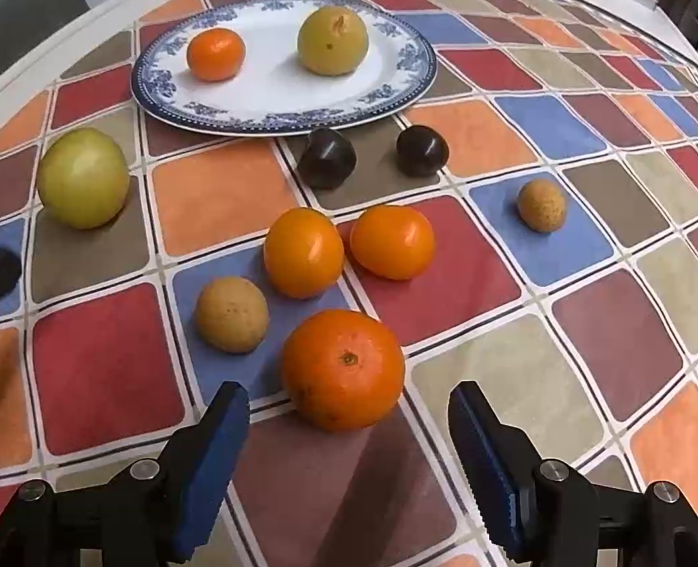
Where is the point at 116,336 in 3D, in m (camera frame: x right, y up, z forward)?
(-0.099, -0.023, 0.156)

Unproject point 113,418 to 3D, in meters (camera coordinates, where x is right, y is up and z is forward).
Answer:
(-0.093, -0.054, 0.138)

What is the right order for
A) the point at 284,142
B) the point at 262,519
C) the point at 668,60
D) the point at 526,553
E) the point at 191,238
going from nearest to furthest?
the point at 526,553, the point at 262,519, the point at 191,238, the point at 284,142, the point at 668,60

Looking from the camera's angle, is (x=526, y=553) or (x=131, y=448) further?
(x=131, y=448)

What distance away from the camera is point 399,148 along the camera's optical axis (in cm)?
20.6

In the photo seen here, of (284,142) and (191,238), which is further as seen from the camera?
(284,142)

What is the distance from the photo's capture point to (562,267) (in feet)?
0.62

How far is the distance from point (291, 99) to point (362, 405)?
0.636 ft

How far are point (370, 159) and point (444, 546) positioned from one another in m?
0.19

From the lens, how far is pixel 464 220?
7.88 inches

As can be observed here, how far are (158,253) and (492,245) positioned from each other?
0.526ft

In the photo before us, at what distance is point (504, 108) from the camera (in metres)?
0.26

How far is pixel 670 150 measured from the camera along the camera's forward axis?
270 mm

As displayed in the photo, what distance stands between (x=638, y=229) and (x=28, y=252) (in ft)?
1.17

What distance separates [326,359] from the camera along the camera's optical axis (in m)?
0.12

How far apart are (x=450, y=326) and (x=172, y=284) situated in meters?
0.12

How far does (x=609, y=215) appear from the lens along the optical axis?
0.21 meters

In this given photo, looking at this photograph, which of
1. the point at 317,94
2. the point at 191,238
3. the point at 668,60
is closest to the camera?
the point at 191,238

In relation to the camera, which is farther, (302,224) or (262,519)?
(302,224)

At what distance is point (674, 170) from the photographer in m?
0.25

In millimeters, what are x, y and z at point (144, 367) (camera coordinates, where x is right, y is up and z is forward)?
(-83, -34, 151)

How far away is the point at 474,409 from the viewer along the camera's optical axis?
10.1 centimetres

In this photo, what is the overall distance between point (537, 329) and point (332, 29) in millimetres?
209
